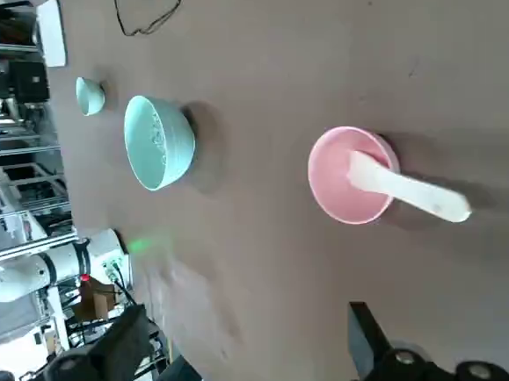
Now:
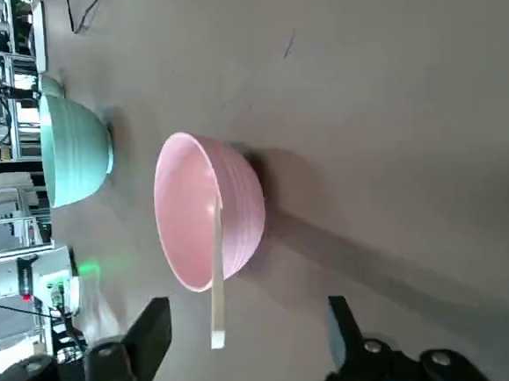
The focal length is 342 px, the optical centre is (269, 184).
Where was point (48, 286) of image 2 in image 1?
[103, 265]
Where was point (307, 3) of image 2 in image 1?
[429, 45]
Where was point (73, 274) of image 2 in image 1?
[124, 252]
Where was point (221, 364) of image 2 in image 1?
[343, 281]
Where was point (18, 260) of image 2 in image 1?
[74, 245]
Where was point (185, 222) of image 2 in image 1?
[329, 184]
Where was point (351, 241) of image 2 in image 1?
[463, 182]
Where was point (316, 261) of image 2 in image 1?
hidden
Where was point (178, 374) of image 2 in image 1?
[289, 301]
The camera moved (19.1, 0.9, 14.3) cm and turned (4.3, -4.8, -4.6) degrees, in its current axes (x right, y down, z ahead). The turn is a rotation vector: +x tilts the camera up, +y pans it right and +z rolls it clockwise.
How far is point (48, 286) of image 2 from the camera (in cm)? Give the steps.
Same point in image 1: (103, 265)
Lens distortion: small
With the camera's turn undone = (103, 265) rotated by (-4.3, 4.8, 4.6) degrees = (128, 277)
Parallax in x = 128 - 48 = 80 px
Pixels from centre = 128 - 269 = -141 px
Depth = (focal length * move right - pixels from centre * move ahead) / parallax = (342 * 19.1 - (-141) * 14.3) / 80 = (6532.2 - (-2016.3)) / 80 = 8548.5 / 80 = 106.9 cm
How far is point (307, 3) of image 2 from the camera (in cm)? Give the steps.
Same point in image 1: (429, 45)
Lens distortion: small
With the camera's turn undone = (429, 45) rotated by (-4.3, 4.8, 4.6) degrees = (471, 83)
Parallax in x = 471 - 307 = 164 px
Pixels from centre = 471 - 269 = 202 px
Depth = (focal length * move right - pixels from centre * move ahead) / parallax = (342 * 19.1 - 202 * 14.3) / 164 = (6532.2 - 2888.6) / 164 = 3643.6 / 164 = 22.2 cm
